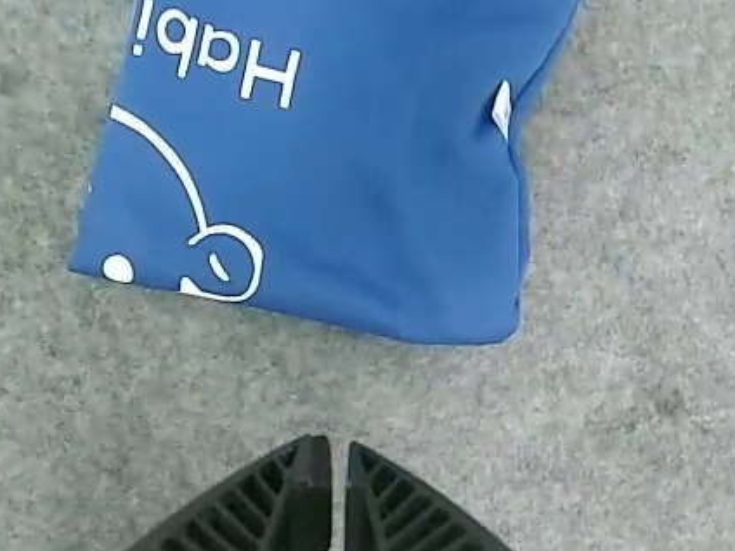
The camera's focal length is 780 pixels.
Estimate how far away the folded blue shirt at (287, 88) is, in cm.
26.3
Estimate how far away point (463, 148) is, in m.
0.266
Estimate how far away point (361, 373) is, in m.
0.293
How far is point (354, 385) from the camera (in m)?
0.293
